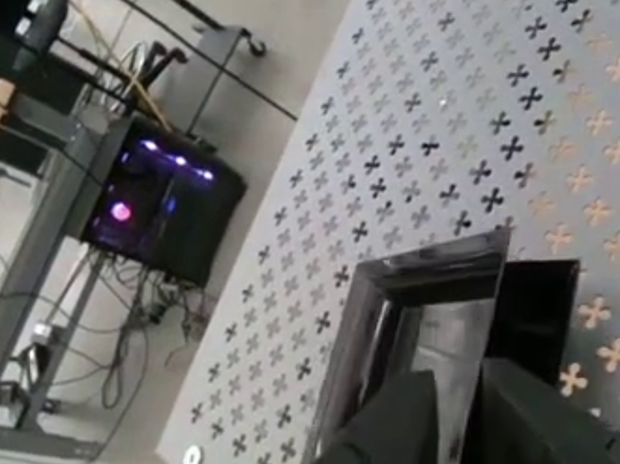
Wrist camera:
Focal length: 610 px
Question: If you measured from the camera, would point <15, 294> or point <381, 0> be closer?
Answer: It's point <381, 0>.

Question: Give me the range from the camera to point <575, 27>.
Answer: About 15.8 cm.

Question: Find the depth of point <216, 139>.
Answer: I'd estimate 269.9 cm.

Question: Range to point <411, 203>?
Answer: Somewhere near 18.0 cm.

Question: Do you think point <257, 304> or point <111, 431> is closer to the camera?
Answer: Should be point <257, 304>.

